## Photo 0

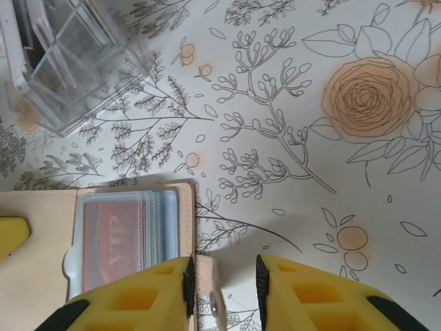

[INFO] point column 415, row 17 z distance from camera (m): 0.119
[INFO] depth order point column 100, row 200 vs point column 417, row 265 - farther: point column 100, row 200
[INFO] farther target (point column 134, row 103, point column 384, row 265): point column 134, row 103
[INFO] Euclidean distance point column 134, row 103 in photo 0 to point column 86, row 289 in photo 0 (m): 0.124
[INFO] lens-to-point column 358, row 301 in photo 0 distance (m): 0.060
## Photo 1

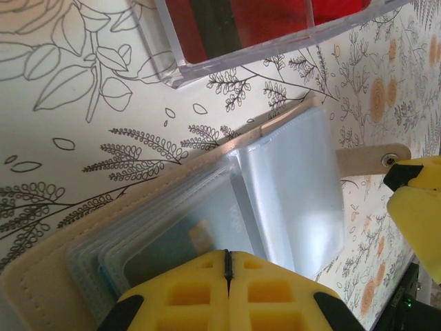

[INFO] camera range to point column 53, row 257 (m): 0.073
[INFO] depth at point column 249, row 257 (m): 0.083
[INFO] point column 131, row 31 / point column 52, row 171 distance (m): 0.047
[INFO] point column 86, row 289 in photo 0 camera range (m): 0.168
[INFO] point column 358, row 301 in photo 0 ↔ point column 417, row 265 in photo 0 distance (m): 0.074
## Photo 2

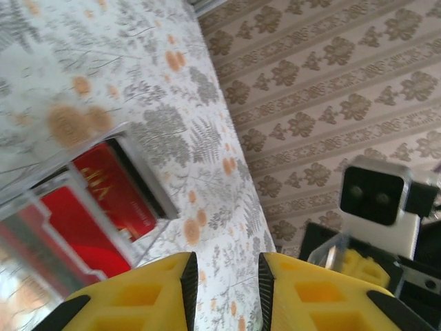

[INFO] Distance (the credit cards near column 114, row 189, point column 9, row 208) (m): 0.069
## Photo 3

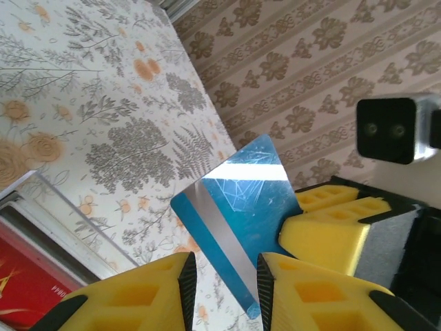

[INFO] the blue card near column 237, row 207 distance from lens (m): 0.124
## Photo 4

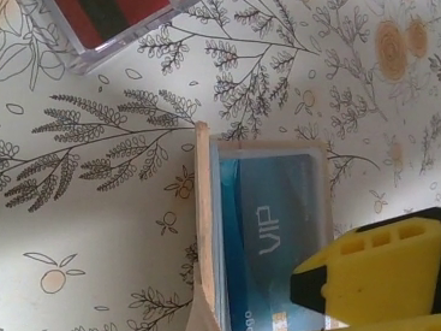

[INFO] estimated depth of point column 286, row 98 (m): 0.240
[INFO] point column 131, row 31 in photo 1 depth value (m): 0.081
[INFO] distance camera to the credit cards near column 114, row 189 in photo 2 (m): 0.219
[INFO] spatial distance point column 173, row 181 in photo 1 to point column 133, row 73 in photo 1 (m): 0.039
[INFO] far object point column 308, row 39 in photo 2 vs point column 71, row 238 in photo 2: point column 308, row 39 in photo 2
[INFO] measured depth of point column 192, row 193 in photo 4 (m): 0.197
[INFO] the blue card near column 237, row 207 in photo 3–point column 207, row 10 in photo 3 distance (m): 0.671
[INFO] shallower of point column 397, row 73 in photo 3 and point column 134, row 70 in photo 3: point column 134, row 70 in photo 3
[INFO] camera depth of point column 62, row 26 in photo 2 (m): 0.285
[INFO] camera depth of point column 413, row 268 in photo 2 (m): 0.191
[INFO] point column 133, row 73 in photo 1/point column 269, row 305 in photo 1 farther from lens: point column 133, row 73 in photo 1
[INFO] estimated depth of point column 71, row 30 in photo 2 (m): 0.295
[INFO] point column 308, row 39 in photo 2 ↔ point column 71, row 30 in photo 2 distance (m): 0.549
